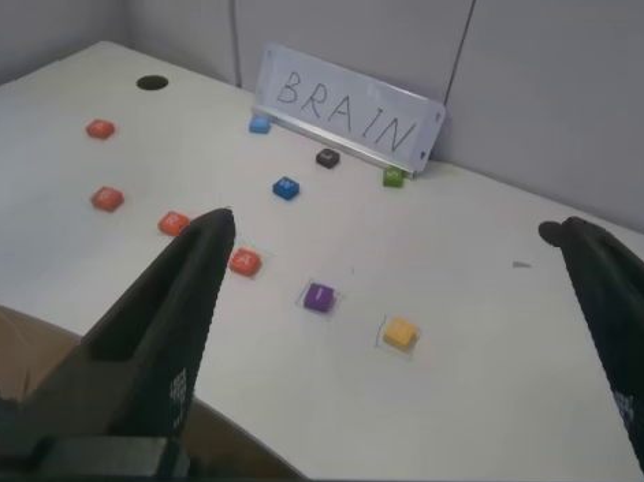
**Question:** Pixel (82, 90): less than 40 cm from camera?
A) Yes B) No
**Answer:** B

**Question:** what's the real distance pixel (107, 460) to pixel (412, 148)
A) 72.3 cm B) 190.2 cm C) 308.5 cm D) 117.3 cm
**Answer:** A

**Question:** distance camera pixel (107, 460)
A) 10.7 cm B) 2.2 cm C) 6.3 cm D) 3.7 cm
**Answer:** C

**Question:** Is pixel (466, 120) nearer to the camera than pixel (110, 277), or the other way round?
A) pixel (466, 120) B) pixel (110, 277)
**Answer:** B

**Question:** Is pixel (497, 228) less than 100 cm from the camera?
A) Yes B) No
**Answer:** A

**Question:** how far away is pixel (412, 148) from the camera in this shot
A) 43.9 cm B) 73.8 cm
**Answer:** B

